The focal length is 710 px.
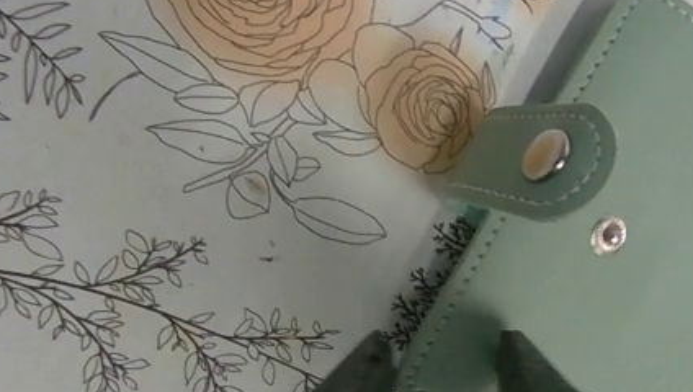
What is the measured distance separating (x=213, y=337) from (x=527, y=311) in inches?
2.57

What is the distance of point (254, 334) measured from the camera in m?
0.14

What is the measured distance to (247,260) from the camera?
0.468 ft

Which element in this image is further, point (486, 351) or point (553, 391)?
point (486, 351)

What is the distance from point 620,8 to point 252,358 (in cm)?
10.2

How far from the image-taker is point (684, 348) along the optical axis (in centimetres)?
15.9

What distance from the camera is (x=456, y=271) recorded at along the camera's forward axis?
14.8cm

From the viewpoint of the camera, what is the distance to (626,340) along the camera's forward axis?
0.15 m

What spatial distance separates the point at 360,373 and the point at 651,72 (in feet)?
0.30

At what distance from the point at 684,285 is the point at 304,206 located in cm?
9.0

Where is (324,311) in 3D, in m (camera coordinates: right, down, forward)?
(-0.004, 0.024, 0.148)

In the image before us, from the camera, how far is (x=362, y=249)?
0.15m

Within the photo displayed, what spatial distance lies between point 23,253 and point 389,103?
7.3 cm

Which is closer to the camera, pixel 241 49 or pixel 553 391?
pixel 553 391

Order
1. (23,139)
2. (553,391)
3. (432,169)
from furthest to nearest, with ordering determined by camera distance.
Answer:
(432,169) → (23,139) → (553,391)

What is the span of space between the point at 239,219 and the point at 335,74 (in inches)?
1.35

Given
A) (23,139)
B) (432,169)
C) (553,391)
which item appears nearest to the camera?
(553,391)

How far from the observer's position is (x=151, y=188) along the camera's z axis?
0.14 m

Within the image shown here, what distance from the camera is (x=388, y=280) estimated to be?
0.15 meters

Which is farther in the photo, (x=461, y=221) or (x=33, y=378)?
(x=461, y=221)

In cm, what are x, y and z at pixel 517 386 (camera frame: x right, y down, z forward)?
(2.7, 3.0, 10.8)

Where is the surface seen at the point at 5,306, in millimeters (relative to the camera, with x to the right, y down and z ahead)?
(-59, 20, 132)

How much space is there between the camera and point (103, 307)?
0.14 metres
